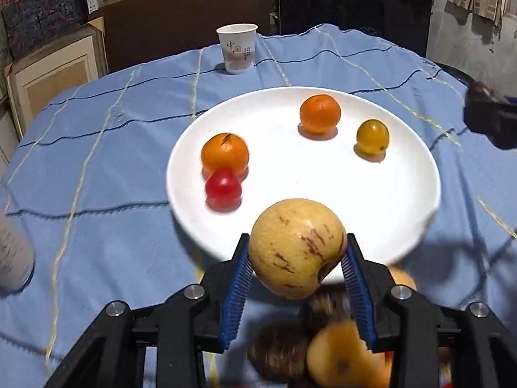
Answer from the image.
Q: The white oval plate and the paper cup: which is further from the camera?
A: The paper cup is further away.
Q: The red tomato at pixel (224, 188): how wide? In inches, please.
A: Around 1.2 in, I'd say.
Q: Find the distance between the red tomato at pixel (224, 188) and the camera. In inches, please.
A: About 8.5 in from the camera.
